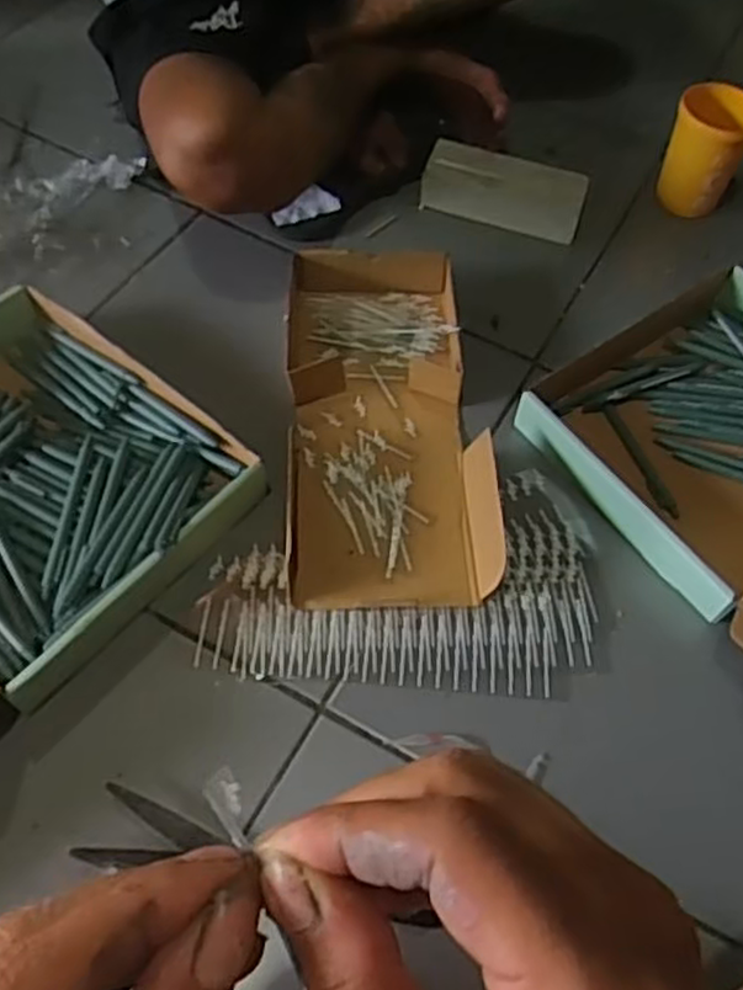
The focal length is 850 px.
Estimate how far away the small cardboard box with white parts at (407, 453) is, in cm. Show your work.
Opposite edges: (396, 253), (396, 607)
True span: about 32.2 cm
Span in the image = 607 - 253 = 354 px
Distance from the camera = focal length * true span / span in the image = 850 * 32.2 / 354 = 77.3 cm
